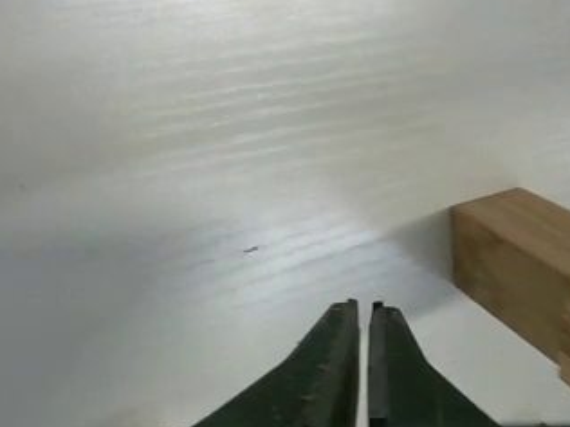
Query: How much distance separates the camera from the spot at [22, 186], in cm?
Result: 18.2 cm.
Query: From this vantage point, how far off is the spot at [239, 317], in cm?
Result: 21.3 cm.
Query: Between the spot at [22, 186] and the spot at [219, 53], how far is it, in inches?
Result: 2.3 in.
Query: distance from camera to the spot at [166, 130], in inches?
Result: 7.4 in.
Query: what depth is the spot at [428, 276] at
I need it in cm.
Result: 23.1 cm.
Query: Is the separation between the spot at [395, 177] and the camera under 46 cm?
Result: Yep.
